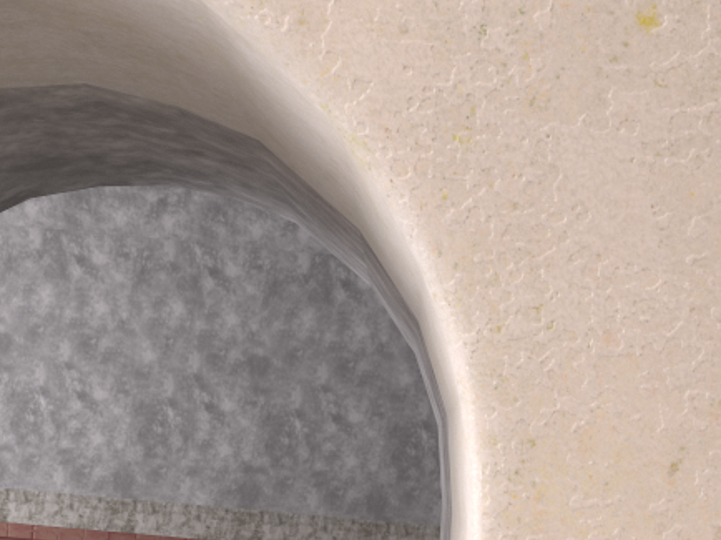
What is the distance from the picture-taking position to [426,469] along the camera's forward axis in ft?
37.9

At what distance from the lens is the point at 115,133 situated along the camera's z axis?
574cm

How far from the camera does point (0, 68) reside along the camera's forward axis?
15.7 feet

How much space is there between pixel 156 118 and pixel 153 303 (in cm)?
620

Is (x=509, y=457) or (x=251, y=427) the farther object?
(x=251, y=427)

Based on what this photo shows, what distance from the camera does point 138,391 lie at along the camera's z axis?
11.6m

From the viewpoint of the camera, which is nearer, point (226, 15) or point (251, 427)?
point (226, 15)

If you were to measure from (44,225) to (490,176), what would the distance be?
8.17 meters

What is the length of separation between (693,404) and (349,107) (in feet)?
3.50

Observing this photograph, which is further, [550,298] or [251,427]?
[251,427]

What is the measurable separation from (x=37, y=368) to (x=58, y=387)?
23 centimetres

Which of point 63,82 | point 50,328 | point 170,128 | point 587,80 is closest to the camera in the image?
point 587,80

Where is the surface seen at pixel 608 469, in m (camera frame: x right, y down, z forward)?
(0.59, 0.47, 3.46)

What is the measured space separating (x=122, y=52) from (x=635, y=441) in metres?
1.96

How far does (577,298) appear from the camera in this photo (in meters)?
3.42

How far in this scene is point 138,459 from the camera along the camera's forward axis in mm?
11659

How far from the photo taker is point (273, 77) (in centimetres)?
359

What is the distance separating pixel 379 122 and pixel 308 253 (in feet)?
25.3

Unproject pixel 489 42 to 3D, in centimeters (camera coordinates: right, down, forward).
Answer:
(28, -50, 326)

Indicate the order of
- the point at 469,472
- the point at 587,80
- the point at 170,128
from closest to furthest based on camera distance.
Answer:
the point at 587,80 → the point at 469,472 → the point at 170,128

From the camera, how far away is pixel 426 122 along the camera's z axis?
11.0ft

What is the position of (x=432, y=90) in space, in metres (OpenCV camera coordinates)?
(0.16, -0.40, 3.31)

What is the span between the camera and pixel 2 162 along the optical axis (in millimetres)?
5973
